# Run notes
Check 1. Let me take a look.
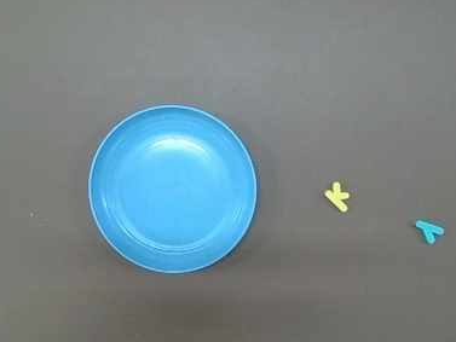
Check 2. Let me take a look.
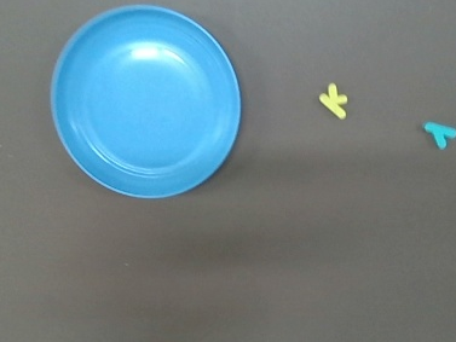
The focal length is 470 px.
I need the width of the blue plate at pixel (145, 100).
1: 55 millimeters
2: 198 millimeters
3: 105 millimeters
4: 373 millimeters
2: 198 millimeters

